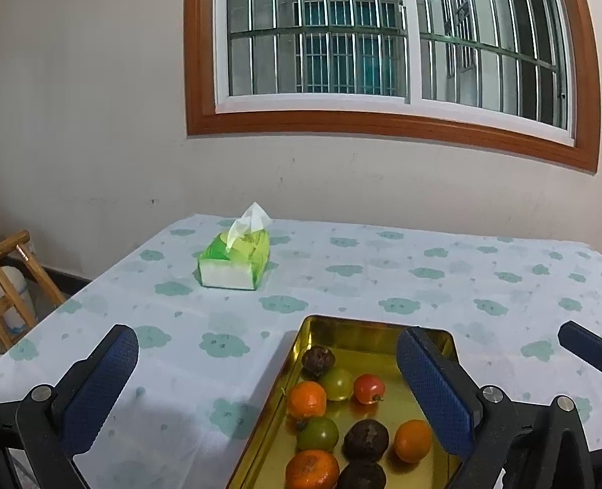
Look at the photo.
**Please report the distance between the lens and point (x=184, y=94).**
90.0 centimeters

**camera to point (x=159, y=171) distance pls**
102.3 centimeters

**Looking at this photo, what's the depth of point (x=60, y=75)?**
91.0 centimeters

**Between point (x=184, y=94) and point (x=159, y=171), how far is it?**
30.3 centimeters

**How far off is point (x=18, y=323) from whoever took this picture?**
101.0 centimeters

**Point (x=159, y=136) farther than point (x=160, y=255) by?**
38.8 centimeters

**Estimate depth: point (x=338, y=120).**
86.3 centimeters

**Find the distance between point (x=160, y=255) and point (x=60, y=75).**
115.8 centimeters

